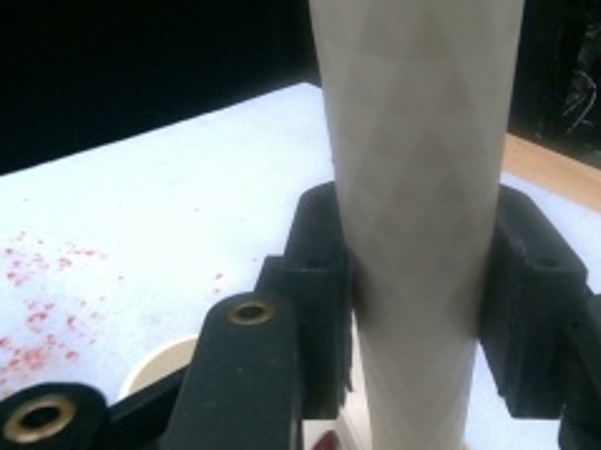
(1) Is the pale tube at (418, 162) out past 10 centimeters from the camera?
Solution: No
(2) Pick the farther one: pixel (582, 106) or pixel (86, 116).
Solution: pixel (582, 106)
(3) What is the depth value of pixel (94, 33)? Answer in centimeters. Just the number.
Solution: 105.7
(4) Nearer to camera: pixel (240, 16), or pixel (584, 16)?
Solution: pixel (240, 16)
